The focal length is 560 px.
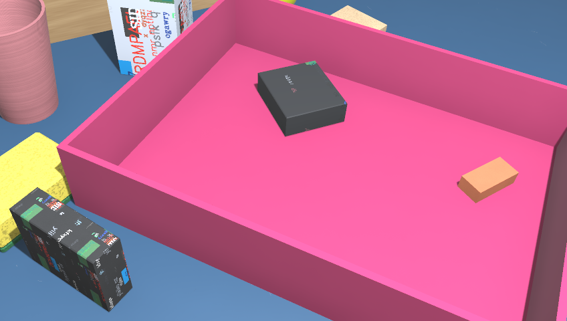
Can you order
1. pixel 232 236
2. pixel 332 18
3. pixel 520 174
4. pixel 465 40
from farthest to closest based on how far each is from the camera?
pixel 465 40 > pixel 332 18 > pixel 520 174 > pixel 232 236

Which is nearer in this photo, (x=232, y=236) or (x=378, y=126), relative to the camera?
(x=232, y=236)

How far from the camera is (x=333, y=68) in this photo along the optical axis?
0.659 m

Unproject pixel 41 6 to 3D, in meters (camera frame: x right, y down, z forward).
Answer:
(-0.228, -0.146, 0.531)

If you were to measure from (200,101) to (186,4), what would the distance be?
11.1 cm

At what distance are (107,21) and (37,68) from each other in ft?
1.762

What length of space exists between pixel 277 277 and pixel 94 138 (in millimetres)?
203

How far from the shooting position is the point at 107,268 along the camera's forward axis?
1.348 ft

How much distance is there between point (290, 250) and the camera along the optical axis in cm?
40.8

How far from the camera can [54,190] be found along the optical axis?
19.33 inches

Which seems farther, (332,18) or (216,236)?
(332,18)

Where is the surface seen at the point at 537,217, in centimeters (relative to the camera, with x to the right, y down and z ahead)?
(23.9, 5.3, 53.0)

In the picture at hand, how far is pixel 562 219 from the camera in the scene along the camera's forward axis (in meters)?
0.459

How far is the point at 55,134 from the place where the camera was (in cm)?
57.4

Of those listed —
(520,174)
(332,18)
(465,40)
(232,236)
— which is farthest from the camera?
(465,40)

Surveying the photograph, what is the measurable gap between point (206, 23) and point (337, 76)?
0.164m

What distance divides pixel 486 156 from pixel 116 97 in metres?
0.373

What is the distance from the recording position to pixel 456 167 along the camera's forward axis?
569 mm

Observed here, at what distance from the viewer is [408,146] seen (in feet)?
1.927

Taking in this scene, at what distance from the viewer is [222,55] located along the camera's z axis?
0.676 m

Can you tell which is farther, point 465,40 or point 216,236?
point 465,40

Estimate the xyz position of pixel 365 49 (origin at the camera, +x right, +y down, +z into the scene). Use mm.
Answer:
(91, -123, 623)

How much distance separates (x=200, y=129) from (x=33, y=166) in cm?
16.7
